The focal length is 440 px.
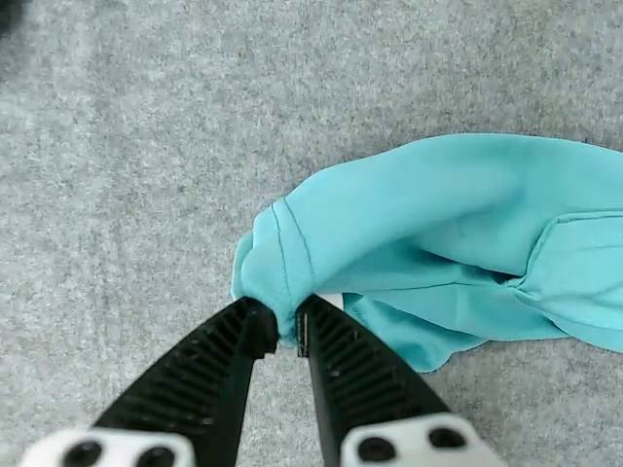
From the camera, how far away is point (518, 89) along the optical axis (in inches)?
10.70

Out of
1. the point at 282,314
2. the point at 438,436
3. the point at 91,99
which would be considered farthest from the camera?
the point at 91,99

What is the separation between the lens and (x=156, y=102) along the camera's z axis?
0.265 meters

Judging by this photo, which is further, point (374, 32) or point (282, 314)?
point (374, 32)

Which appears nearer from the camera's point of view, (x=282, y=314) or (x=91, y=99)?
(x=282, y=314)

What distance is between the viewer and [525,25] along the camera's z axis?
270 mm

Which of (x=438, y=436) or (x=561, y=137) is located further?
(x=561, y=137)

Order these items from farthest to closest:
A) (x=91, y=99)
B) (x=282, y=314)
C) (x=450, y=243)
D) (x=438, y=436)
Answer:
1. (x=91, y=99)
2. (x=450, y=243)
3. (x=282, y=314)
4. (x=438, y=436)

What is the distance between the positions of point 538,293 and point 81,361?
26.6cm

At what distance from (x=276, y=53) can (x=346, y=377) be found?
22.3cm

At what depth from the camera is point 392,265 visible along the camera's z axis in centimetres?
22.0

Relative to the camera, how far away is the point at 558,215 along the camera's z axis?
223 millimetres

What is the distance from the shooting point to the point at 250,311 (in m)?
0.120

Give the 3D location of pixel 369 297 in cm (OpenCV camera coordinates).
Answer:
(3.6, 3.5, 22.8)

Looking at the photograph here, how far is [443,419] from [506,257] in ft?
0.561

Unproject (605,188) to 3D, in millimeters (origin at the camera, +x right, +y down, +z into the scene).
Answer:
(151, -20, 219)

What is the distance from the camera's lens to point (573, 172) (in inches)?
8.59

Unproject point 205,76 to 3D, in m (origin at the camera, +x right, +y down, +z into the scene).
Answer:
(-0.056, -0.091, 0.266)

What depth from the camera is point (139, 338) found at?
10.77 inches

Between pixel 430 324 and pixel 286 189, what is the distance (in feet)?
0.376

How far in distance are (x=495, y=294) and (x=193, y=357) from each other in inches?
7.28

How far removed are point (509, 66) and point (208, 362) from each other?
0.261 meters

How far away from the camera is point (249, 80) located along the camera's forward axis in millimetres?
267
